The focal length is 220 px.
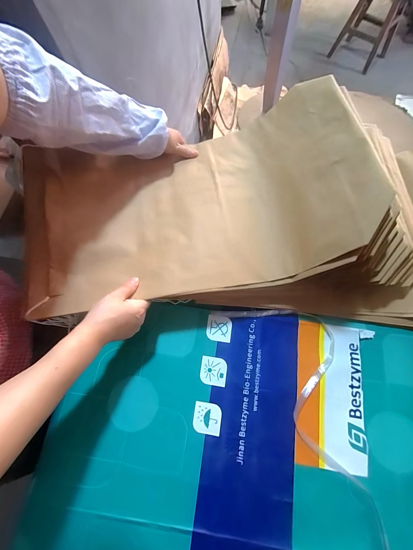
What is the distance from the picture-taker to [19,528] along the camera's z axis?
1.242 ft

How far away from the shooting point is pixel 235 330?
17.83 inches

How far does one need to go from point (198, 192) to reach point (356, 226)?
29.3 cm

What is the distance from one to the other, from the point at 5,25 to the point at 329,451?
2.484 feet

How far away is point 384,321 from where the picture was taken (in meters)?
0.446

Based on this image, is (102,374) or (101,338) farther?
(102,374)

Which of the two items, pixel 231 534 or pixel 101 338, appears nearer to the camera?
pixel 101 338

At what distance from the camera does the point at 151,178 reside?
1.618ft

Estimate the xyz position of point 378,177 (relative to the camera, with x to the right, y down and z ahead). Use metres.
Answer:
(0.234, -0.132, 0.303)

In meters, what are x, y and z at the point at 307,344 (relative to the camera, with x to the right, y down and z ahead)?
(0.199, 0.137, 0.436)

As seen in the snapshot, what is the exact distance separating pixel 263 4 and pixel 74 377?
116.86 inches

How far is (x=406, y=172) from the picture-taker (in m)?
0.485

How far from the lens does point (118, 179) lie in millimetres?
471

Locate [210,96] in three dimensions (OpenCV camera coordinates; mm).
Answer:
(22, -886, 1102)

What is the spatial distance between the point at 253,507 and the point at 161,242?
48.4 centimetres

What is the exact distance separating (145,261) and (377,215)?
364 mm

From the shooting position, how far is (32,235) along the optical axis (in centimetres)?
41.8

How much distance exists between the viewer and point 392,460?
1.268 ft

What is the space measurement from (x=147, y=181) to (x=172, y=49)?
2.022 ft

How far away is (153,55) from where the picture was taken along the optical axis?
66.9 centimetres

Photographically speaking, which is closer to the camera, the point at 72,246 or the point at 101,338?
the point at 101,338
